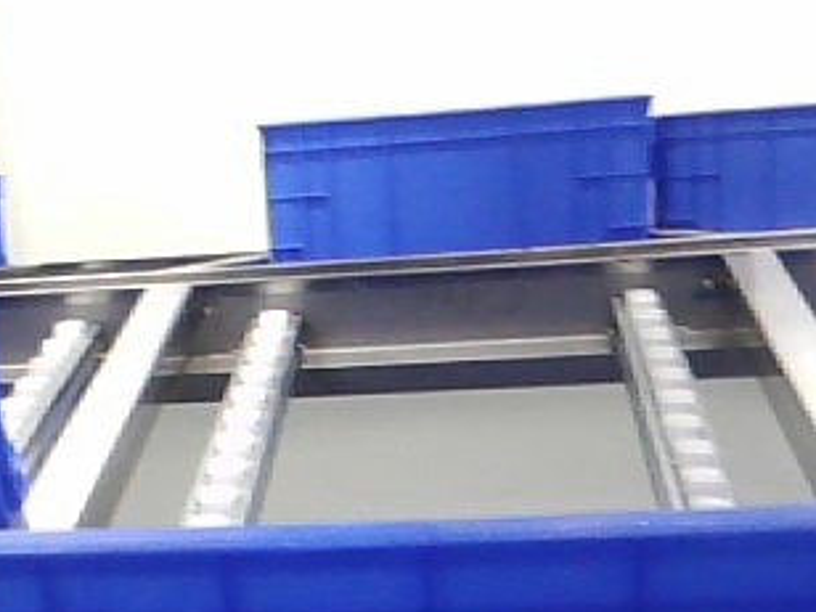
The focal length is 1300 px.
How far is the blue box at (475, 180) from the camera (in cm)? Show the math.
Real size ≈ 42.2 cm
Endpoints: (267, 196), (648, 167)
Size in the image = √((648 − 267)² + (196 − 167)²) = 382 px
Distance = focal length × real size / size in the image = 1300 × 42.2 / 382 = 143.6 cm
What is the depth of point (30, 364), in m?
1.039
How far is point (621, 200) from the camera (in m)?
1.444
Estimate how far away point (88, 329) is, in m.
1.101
